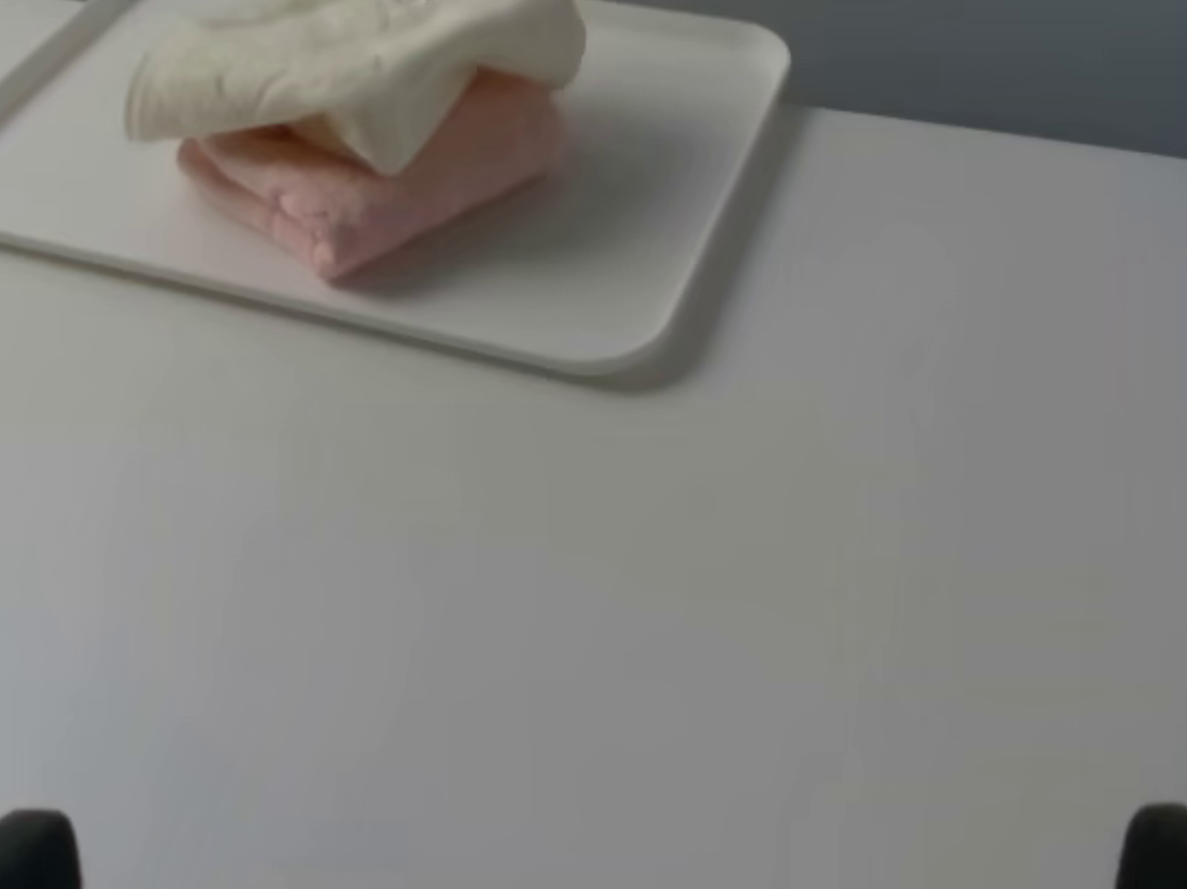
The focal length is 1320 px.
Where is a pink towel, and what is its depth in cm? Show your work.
Location: (332, 212)
Endpoints: (229, 217), (563, 142)
Size in pixels = √((563 − 229)² + (217 − 142)²) = 342 px
True size ≈ 14.9 cm
Depth = focal length × true size / size in pixels = 1320 × 14.9 / 342 = 57.5 cm
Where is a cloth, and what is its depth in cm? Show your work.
Location: (364, 66)
Endpoints: (133, 79), (571, 79)
Size in pixels = 571 − 133 = 438 px
True size ≈ 17.6 cm
Depth = focal length × true size / size in pixels = 1320 × 17.6 / 438 = 53.0 cm
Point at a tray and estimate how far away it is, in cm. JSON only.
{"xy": [569, 277], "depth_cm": 56.1}
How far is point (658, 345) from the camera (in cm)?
53.2
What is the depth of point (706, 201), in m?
0.588
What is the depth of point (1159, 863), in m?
0.108
